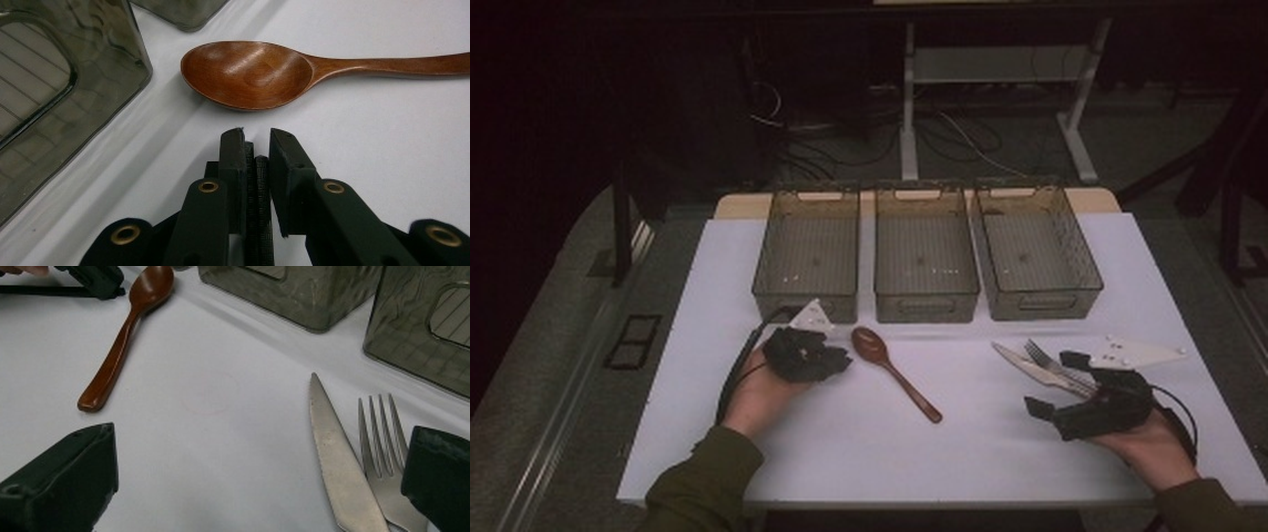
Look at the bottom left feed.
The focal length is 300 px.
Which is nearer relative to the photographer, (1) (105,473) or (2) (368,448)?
(1) (105,473)

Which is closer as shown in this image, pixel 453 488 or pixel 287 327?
pixel 453 488

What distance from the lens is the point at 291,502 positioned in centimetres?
14.3

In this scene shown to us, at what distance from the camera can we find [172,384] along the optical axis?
20.6 cm

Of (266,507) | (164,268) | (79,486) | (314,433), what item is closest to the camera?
(79,486)

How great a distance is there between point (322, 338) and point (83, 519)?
7.77 inches

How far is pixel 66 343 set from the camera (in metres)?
0.253

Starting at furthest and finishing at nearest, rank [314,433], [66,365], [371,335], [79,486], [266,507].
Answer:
[66,365] > [371,335] > [314,433] > [266,507] > [79,486]

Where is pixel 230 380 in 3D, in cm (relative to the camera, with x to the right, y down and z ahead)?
(-0.3, -1.2, 20.3)

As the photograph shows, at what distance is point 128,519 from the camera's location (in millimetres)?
145

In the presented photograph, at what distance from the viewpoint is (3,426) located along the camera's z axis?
19.7 cm

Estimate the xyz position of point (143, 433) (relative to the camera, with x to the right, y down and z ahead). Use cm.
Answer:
(-5.6, 2.1, 18.1)

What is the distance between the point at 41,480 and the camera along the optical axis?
0.183ft

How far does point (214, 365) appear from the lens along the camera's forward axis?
8.45 inches

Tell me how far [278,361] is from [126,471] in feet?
0.398

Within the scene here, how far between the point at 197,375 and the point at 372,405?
11.3 centimetres

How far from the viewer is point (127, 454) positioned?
172 mm

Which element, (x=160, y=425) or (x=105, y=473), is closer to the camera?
(x=105, y=473)

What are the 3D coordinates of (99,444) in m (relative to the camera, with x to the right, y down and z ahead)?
(-0.034, 0.011, 0.073)

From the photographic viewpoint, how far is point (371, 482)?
0.473ft

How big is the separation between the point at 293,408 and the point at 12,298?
0.332m

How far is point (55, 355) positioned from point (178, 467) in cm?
16.0

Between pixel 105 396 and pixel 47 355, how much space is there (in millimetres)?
88
